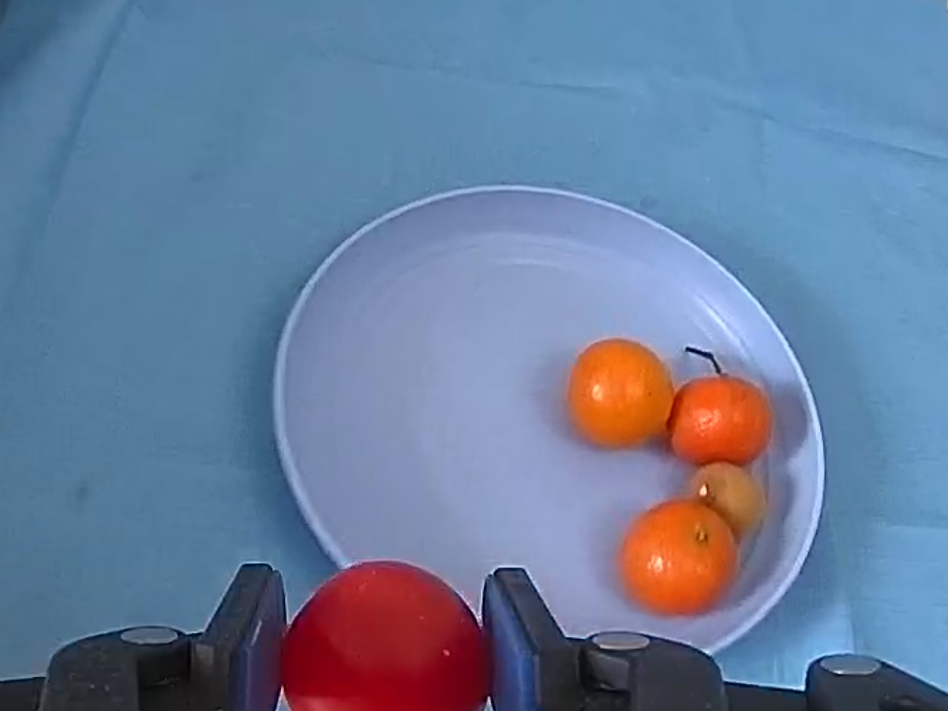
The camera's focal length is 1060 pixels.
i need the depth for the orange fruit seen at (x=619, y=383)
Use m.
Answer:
Roughly 0.353 m
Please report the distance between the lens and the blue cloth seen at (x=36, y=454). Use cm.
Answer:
Roughly 33.8 cm
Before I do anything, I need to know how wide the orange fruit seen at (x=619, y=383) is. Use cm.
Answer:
Roughly 3.7 cm
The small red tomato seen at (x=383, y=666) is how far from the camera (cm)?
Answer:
Roughly 13.2 cm
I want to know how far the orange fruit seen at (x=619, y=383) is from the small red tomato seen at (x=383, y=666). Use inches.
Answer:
Roughly 9.3 in
